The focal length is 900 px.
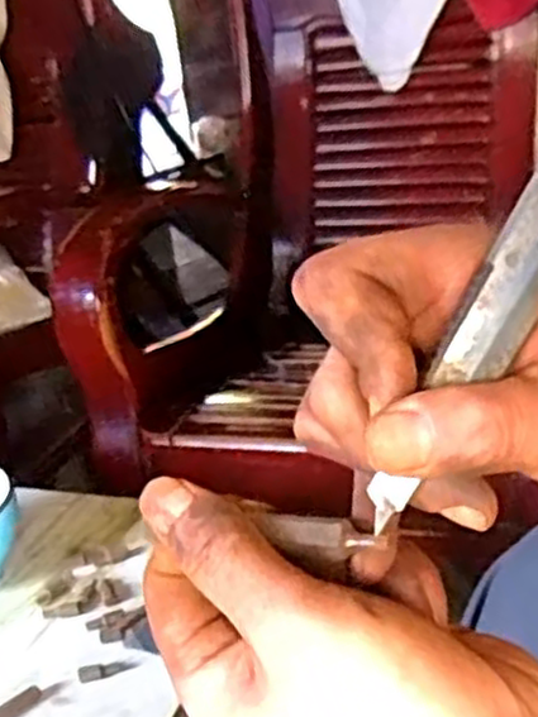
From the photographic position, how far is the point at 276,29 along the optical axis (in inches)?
64.48

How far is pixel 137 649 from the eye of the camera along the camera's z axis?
64.2 centimetres

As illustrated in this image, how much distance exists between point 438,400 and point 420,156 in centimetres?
147.6

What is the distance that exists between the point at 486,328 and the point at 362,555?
65mm

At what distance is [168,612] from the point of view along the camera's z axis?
0.243 meters

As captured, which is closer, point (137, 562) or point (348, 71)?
point (137, 562)

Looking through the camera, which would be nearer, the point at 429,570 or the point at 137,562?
the point at 429,570

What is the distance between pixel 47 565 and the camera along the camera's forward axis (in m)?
0.751

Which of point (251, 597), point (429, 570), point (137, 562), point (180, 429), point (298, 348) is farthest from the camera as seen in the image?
point (298, 348)

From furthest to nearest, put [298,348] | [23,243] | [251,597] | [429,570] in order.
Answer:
[23,243] > [298,348] > [429,570] > [251,597]

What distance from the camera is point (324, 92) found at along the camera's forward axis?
165.4 centimetres

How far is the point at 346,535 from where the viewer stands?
226mm

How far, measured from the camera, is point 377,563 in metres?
0.224

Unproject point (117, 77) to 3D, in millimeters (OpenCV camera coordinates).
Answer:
(-319, -589, 1985)

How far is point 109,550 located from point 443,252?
23.57 inches

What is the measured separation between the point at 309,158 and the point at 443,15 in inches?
12.80

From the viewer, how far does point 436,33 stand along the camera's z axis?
5.121 feet

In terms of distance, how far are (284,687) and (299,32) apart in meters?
1.571

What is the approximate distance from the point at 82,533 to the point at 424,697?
2.108 ft

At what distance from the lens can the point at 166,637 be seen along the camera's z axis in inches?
9.40

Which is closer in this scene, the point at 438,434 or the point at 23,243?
the point at 438,434

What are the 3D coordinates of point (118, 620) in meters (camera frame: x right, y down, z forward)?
(-0.115, 0.199, 0.671)

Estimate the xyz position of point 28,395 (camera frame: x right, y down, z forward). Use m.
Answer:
(-0.428, 0.067, 1.618)
